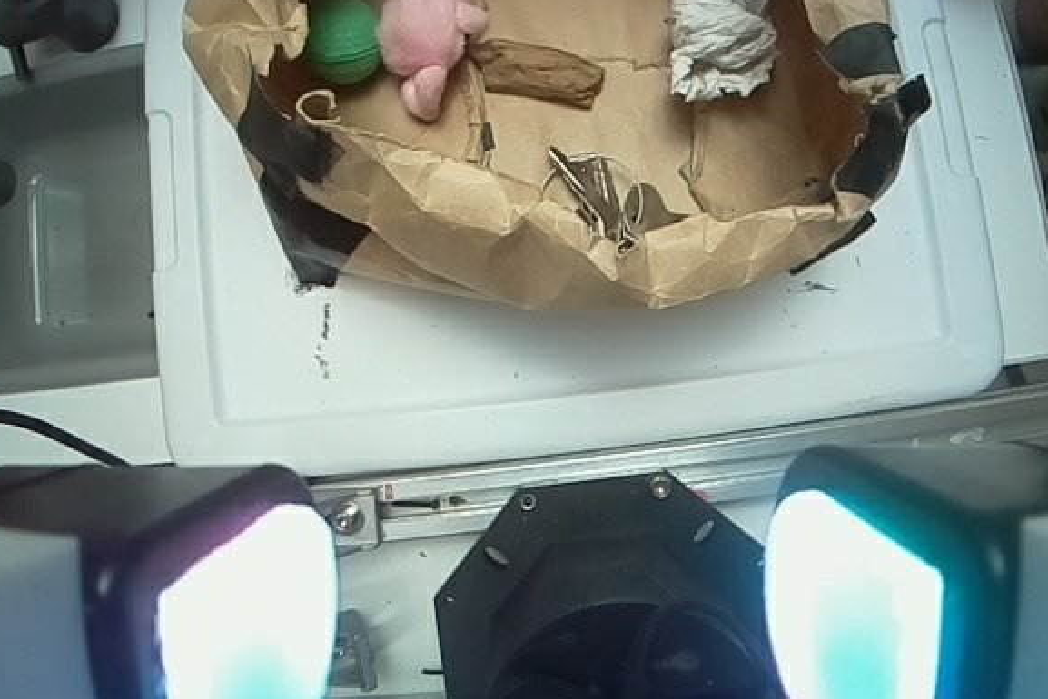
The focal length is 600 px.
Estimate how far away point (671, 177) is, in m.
0.289
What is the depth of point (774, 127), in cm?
28.6
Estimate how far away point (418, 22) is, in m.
0.267
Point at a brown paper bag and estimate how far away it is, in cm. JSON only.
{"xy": [772, 177], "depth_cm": 28.5}
